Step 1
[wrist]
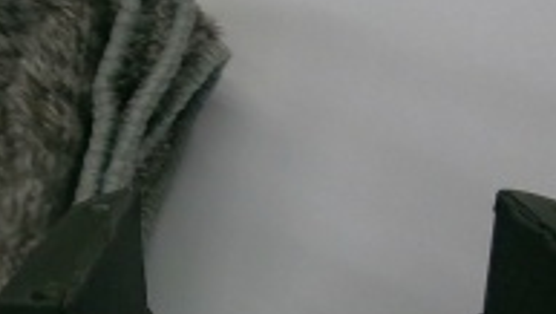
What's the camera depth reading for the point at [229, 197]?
17 cm
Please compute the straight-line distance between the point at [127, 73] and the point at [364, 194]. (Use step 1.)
7 cm
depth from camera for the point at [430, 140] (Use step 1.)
18 cm
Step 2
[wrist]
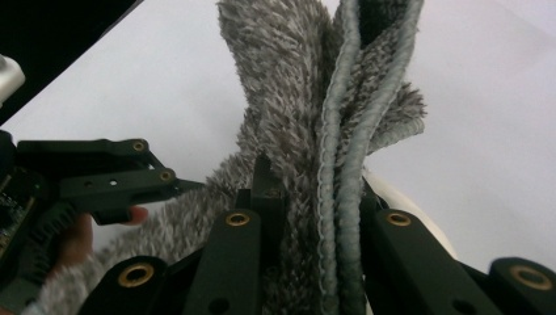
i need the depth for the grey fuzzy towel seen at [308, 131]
8 cm
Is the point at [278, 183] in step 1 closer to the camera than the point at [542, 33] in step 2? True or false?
true
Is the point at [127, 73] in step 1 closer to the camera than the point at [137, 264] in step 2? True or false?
false
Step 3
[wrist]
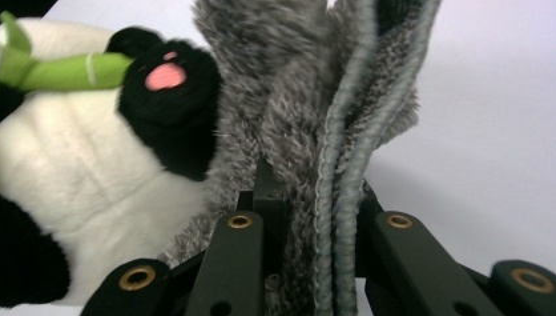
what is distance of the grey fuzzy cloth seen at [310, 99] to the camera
9 cm
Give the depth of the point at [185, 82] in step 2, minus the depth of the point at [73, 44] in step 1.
10 cm
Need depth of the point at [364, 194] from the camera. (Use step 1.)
17 cm
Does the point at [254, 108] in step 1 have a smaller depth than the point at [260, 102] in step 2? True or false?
false
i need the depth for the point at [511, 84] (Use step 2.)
21 cm
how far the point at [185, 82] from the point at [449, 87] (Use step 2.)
23 cm
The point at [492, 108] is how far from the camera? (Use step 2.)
21 cm
